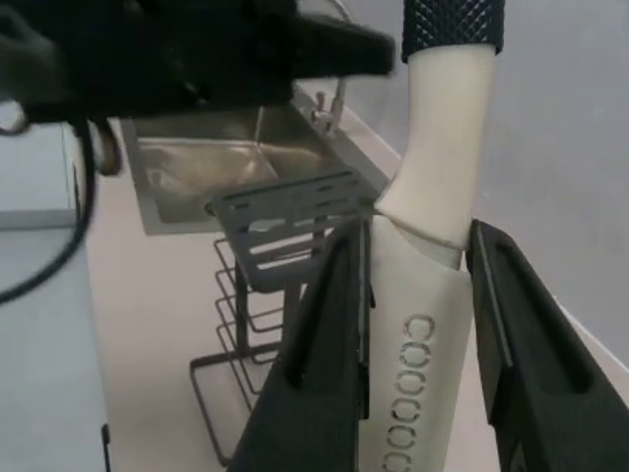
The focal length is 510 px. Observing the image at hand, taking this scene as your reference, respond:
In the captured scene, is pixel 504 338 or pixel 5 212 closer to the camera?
pixel 504 338

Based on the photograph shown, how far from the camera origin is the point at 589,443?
0.07 m

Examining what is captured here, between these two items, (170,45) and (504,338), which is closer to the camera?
(504,338)

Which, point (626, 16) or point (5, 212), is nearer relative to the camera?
point (626, 16)

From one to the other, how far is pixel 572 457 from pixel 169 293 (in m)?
0.59

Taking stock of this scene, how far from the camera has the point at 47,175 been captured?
6.340 feet

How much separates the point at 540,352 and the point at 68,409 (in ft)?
5.22

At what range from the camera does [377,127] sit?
1.15m

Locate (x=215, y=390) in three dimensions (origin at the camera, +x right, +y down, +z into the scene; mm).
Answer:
(-95, 151, 505)

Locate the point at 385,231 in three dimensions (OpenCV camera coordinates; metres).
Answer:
(0.015, -0.001, 0.105)

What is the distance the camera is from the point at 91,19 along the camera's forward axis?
0.19 meters

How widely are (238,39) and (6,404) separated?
1.56 meters

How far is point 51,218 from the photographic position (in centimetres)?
203.1

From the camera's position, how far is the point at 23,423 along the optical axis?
4.594ft

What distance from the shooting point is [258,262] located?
34.6 cm

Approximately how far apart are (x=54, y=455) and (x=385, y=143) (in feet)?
3.65

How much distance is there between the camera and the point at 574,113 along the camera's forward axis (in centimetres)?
65.9

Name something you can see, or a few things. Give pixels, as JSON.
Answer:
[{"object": "wire rack", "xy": [254, 290]}, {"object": "sink", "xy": [221, 158]}]
